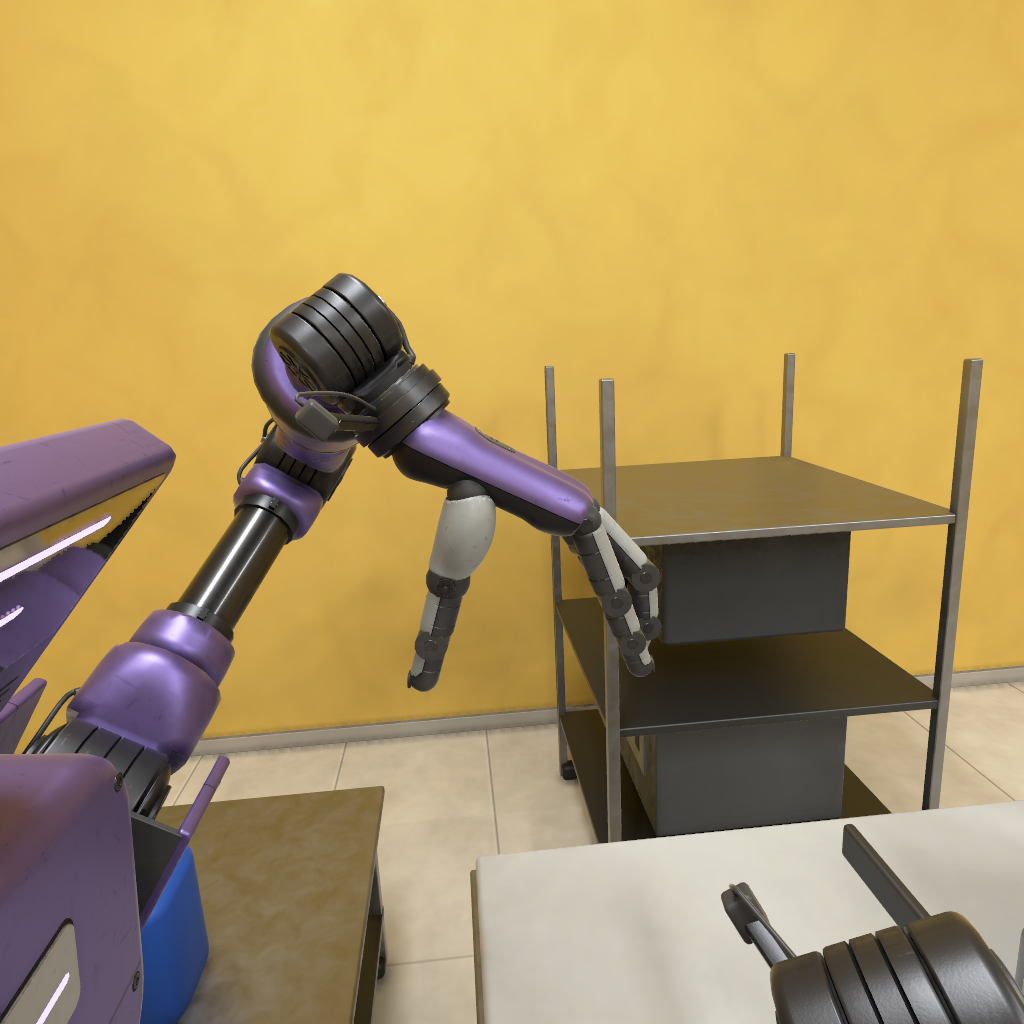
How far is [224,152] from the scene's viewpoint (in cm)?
257.1

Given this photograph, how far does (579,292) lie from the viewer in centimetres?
278.8

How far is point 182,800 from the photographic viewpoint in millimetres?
2759

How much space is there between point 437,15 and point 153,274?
1.363 meters

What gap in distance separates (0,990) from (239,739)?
2.848 m

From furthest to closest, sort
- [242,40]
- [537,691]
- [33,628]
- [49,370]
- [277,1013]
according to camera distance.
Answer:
[537,691] → [49,370] → [242,40] → [277,1013] → [33,628]

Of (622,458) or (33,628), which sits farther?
(622,458)

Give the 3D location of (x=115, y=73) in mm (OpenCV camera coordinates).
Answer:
(-1359, -1503, 2487)

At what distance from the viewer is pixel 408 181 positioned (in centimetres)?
264.6

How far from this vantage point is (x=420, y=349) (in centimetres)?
278.4

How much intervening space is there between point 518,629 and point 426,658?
245.9 centimetres

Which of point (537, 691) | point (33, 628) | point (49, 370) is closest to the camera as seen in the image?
point (33, 628)

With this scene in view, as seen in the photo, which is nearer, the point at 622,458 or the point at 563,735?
the point at 563,735

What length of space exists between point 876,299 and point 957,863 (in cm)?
240.8

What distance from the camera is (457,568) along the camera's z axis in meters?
0.617

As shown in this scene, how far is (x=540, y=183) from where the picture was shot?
8.817 ft

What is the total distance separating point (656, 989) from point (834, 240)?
2759 millimetres

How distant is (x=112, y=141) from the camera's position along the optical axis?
8.308 feet

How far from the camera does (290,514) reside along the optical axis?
0.961 m

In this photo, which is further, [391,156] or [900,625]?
[900,625]

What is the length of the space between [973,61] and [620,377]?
1751mm

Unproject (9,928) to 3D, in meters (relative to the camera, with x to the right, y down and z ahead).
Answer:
(-0.300, 0.249, 0.433)

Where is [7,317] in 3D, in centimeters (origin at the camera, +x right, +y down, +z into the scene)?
(-182.8, -70.5, 263.0)
